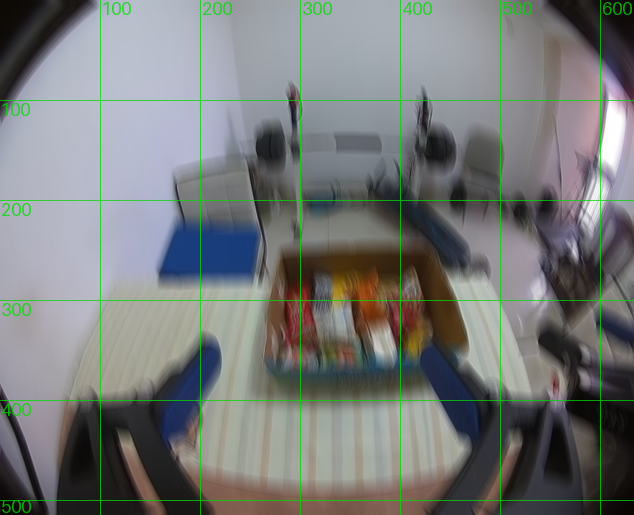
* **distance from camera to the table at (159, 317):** 52.9 cm
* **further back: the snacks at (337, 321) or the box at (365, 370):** the snacks
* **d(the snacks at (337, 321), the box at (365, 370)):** 11.1 cm
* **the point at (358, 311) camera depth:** 44.1 cm
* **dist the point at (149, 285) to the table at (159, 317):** 15.0 cm
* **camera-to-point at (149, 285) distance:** 61.2 cm
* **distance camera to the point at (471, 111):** 145.5 cm
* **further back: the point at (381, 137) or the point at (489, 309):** the point at (381, 137)
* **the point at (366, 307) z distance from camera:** 43.5 cm
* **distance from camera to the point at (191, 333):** 49.7 cm
